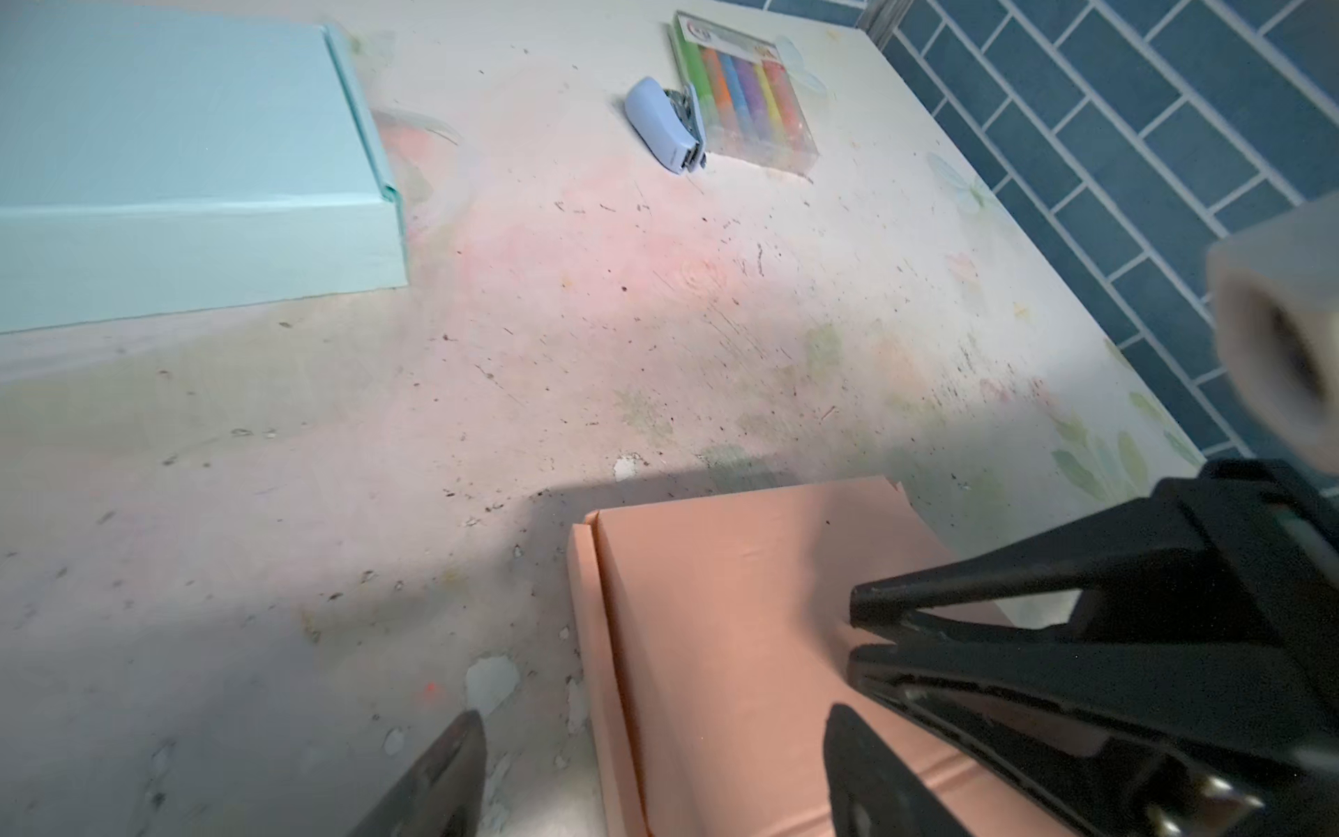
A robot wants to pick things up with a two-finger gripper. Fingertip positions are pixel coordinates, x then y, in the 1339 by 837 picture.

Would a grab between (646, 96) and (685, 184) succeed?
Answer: Yes

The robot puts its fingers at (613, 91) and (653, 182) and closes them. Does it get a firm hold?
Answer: No

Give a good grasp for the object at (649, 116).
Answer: [[611, 127], [712, 142]]

